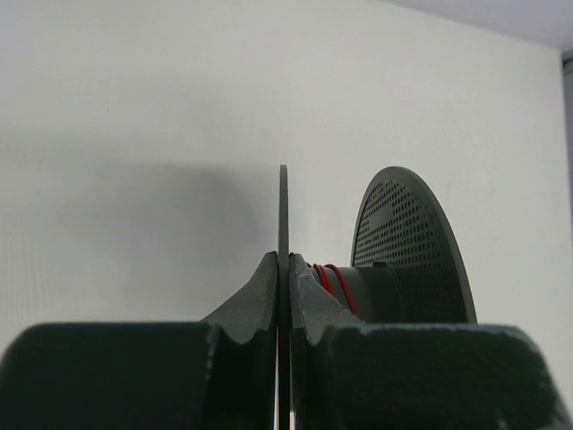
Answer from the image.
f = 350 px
How far away does point (239, 90) sit from the point where this was shot? Roughly is fine. Around 15 in.
Determine the distance from point (261, 174) to point (94, 206). Roughly is fine. Around 7 in.
hey which is further back, point (330, 198) or point (487, 121) Point (487, 121).
Depth estimate for point (261, 174), please. Roughly is fine. Around 15 in.
Quick one: how much further out is point (254, 16) than point (94, 206)? Roughly is fine. Around 3 in.
